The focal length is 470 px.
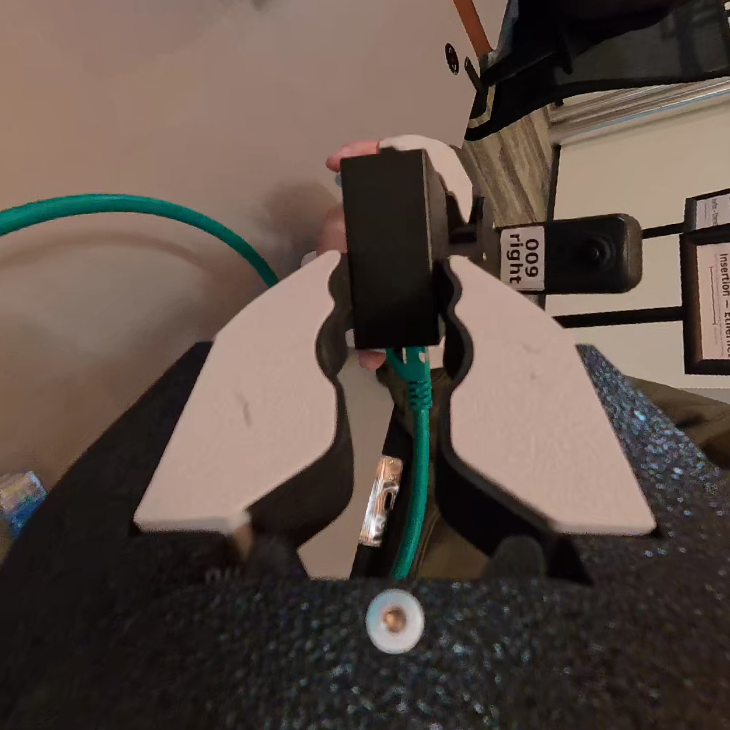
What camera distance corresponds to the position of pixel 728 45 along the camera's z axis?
0.91 metres

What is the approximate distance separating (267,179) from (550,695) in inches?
11.45

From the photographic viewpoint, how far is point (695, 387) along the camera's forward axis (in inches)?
92.91

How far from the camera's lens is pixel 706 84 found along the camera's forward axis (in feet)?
9.38

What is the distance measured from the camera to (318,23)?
0.32 meters

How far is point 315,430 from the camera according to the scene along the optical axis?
0.08m

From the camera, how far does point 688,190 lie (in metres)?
2.78

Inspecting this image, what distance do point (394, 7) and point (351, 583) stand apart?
1.649ft

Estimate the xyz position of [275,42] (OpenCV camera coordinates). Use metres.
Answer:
(-0.059, -0.214, 0.288)

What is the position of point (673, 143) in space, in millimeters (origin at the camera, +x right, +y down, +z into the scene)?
(2183, -1567, 2979)

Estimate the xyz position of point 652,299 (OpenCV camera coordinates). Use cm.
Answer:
(168.2, -39.2, 259.2)

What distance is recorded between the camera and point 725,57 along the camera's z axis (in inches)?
35.61

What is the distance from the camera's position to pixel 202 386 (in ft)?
0.28

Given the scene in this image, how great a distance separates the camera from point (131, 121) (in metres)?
0.22
